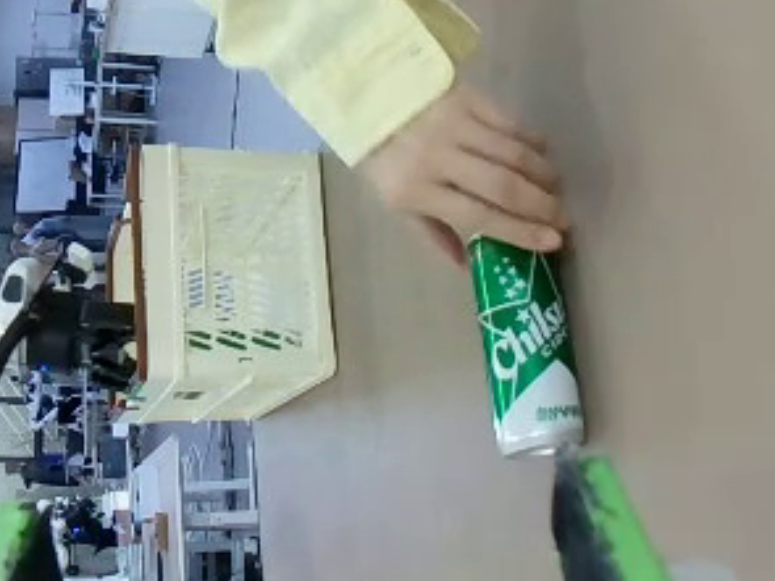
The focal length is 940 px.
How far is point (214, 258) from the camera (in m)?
0.961
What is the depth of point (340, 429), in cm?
95.1
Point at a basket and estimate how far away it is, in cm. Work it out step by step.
Pixel: (229, 279)
Opposite edges: (143, 283), (329, 283)
Size in pixels = 329 - 143 = 186 px
Physical size ≈ 19.6 cm
Depth = focal length * physical size / size in pixels = 940 * 19.6 / 186 = 99.1 cm
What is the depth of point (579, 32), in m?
0.545
